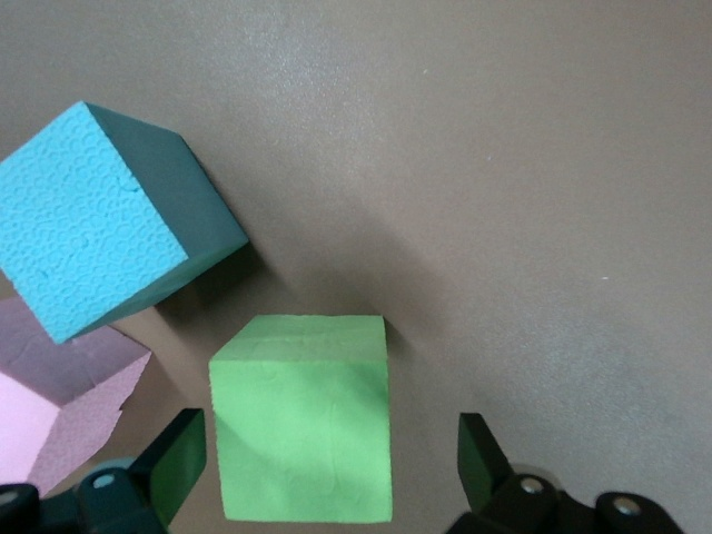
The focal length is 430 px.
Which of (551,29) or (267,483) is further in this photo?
(551,29)

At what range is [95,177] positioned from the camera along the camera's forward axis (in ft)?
0.45

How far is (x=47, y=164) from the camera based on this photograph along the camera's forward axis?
137 millimetres

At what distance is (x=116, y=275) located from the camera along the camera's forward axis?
142mm

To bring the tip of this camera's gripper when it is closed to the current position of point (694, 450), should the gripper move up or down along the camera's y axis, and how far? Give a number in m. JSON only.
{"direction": "down", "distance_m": 0.020}

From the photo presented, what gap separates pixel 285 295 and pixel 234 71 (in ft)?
0.33

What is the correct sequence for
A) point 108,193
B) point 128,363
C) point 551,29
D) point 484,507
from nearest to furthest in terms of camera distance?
point 484,507, point 108,193, point 551,29, point 128,363

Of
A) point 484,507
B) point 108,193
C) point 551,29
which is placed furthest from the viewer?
point 551,29

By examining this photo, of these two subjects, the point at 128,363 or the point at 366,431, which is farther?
the point at 128,363

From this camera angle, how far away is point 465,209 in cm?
18.8

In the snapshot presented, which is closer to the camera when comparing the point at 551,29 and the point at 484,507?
the point at 484,507

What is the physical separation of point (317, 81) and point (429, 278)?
99 millimetres

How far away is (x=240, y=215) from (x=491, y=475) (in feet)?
0.48

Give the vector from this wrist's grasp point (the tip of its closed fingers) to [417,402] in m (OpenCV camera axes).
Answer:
(0.038, 0.000, 0.040)

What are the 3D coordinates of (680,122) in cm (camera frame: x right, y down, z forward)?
(13.2, -6.1, 17.6)

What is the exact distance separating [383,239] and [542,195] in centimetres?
7.1

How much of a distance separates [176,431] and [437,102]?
0.519 feet

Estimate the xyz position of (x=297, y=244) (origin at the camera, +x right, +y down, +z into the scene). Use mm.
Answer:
(-28, -12, 196)

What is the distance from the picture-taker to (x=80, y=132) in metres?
0.14

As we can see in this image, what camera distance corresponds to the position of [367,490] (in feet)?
0.48

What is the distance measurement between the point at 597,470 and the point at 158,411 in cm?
21.6

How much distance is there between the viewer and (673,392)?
193mm

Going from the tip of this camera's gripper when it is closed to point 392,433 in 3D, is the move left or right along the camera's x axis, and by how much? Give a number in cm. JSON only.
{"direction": "right", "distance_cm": 2.6}

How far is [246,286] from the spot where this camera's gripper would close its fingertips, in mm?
79

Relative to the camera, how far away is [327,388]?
0.14 meters

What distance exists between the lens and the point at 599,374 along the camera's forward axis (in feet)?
0.64

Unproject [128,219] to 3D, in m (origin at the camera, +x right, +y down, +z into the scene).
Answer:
(-0.074, -0.017, 0.138)
